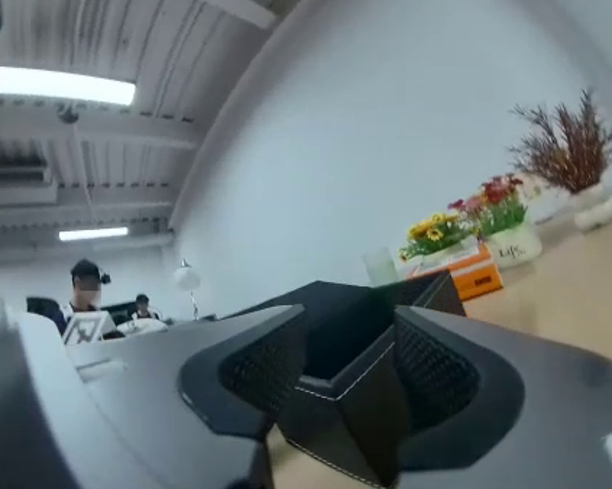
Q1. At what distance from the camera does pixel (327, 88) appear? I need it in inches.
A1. 43.1 in.

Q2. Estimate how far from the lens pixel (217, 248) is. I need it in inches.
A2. 101.4 in.

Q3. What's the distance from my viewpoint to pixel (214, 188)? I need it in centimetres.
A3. 239.2 cm.

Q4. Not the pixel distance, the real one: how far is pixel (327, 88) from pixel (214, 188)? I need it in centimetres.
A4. 175.3 cm.

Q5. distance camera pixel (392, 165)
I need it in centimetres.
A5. 93.7 cm.

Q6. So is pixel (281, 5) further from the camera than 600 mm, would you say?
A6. Yes.

